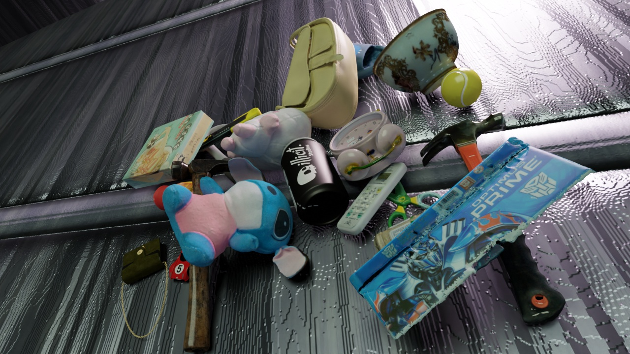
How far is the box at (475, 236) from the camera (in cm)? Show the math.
Edges: (373, 311), (554, 154)
Real size ≈ 25.4 cm
Apparent size = √((554 − 373)² + (311 − 154)²) = 240 px
Focal length ≈ 450 px
Depth = focal length × real size ÷ apparent size = 450 × 25.4 ÷ 240 = 47.6 cm
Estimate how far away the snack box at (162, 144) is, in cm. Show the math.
Edges: (194, 112), (146, 186)
Real size ≈ 18.1 cm
Apparent size = √((194 − 146)² + (186 − 112)²) = 88 px
Depth = focal length × real size ÷ apparent size = 450 × 18.1 ÷ 88 = 92.6 cm
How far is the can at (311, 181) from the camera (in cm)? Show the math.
Edges: (300, 138), (329, 224)
Real size ≈ 14.3 cm
Apparent size = √((329 − 300)² + (224 − 138)²) = 91 px
Depth = focal length × real size ÷ apparent size = 450 × 14.3 ÷ 91 = 70.7 cm
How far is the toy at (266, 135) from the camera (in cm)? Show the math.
Edges: (220, 144), (311, 122)
Real size ≈ 16.0 cm
Apparent size = √((311 − 220)² + (144 − 122)²) = 94 px
Depth = focal length × real size ÷ apparent size = 450 × 16.0 ÷ 94 = 76.6 cm
